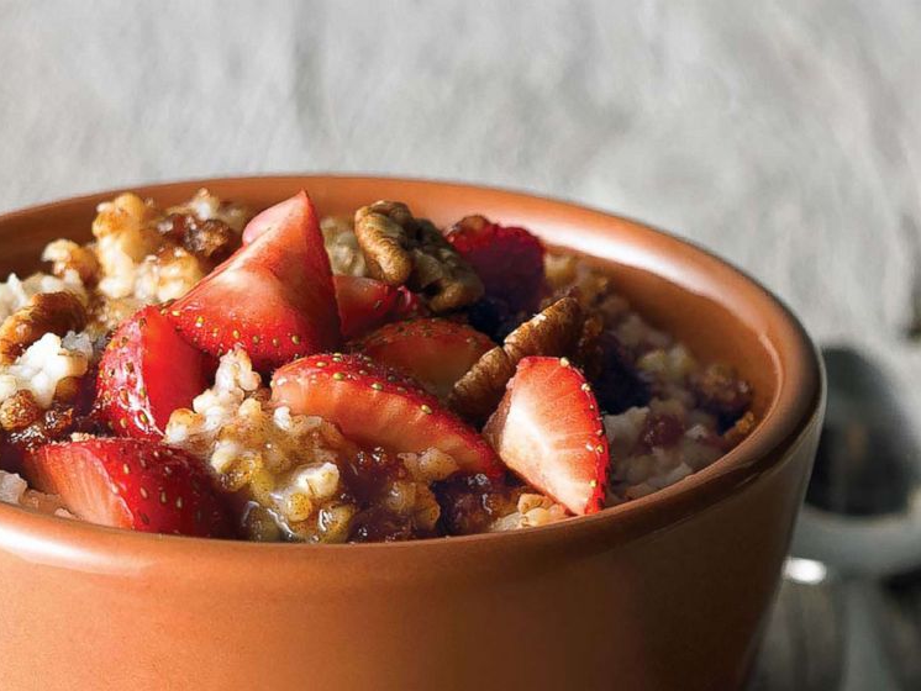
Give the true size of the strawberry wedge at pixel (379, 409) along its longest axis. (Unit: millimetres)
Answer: 31mm
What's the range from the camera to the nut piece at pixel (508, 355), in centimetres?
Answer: 29.4cm
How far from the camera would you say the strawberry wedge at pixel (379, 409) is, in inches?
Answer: 10.8in
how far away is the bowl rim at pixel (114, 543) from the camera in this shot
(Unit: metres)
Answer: 0.245m
